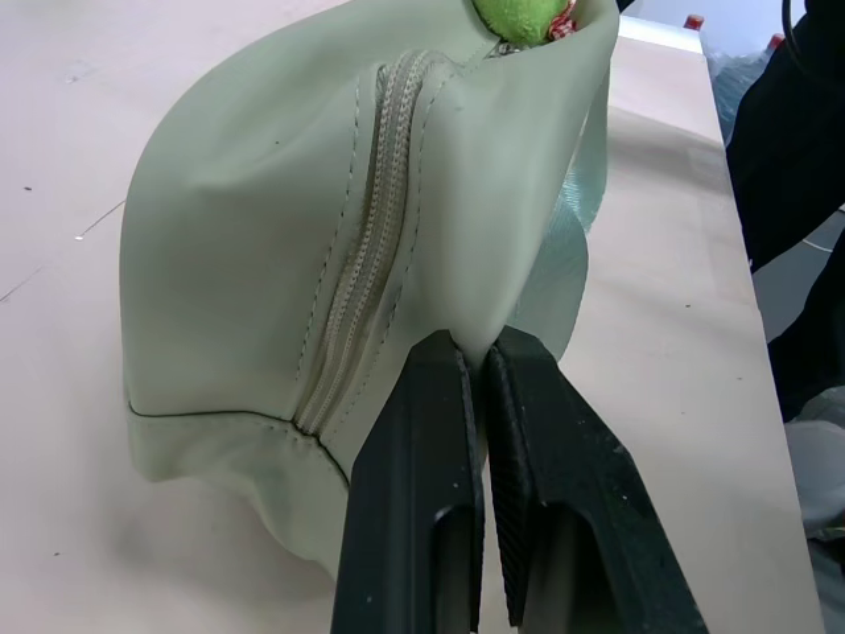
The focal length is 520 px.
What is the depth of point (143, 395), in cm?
12.7
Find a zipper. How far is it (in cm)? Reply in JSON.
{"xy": [367, 267], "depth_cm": 10.2}
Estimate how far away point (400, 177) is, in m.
0.10
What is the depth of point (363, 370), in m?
0.11
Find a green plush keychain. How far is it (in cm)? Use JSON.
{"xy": [520, 20], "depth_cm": 14.6}
